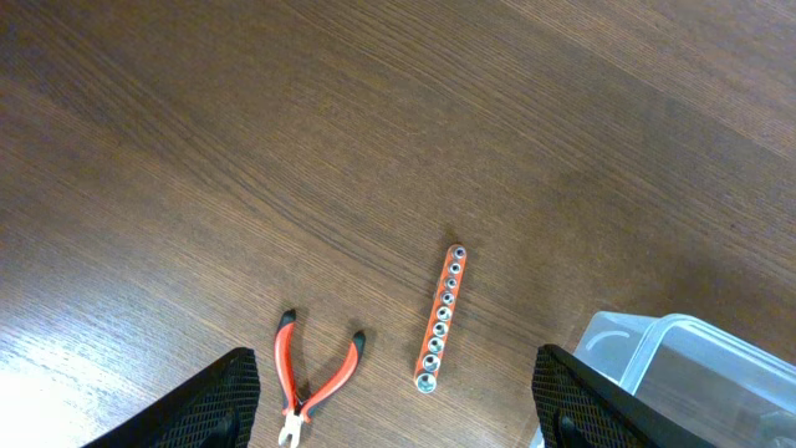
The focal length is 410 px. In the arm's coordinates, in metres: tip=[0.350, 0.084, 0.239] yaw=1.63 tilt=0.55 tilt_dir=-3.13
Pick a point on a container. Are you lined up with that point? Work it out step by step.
Container: at (703, 377)
Where the gripper would land: (388, 292)
Error right in the image ≈ 0.276 m
Error up in the image ≈ -0.070 m
Image right, in the arm's axes = (cos(yaw), sin(yaw)) = (cos(1.63), sin(1.63)) = (-0.059, 0.998)
Image up, in the arm's axes = (-sin(yaw), cos(yaw)) = (-0.998, -0.059)
Move = error right × image right + error up × image up = 0.276 × (-0.059, 0.998) + (-0.070) × (-0.998, -0.059) = (0.054, 0.280) m
Target = tip + move = (0.350, 0.084) + (0.054, 0.280) = (0.404, 0.364) m
Distance to move = √(0.054² + 0.280²) = 0.285 m
Lined up (within 0.02 m)? 0.285 ≥ 0.02, so no
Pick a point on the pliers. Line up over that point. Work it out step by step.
Pliers: at (296, 410)
Where the gripper would land: (388, 292)
Error right in the image ≈ -0.073 m
Error up in the image ≈ -0.094 m
Image right, in the arm's axes = (cos(yaw), sin(yaw)) = (cos(1.63), sin(1.63)) = (-0.059, 0.998)
Image up, in the arm's axes = (-sin(yaw), cos(yaw)) = (-0.998, -0.059)
Move = error right × image right + error up × image up = -0.073 × (-0.059, 0.998) + (-0.094) × (-0.998, -0.059) = (0.098, -0.067) m
Target = tip + move = (0.350, 0.084) + (0.098, -0.067) = (0.448, 0.017) m
Distance to move = √(0.098² + (-0.067)²) = 0.119 m
Already lined up (within 0.02 m)? 0.119 ≥ 0.02, so no
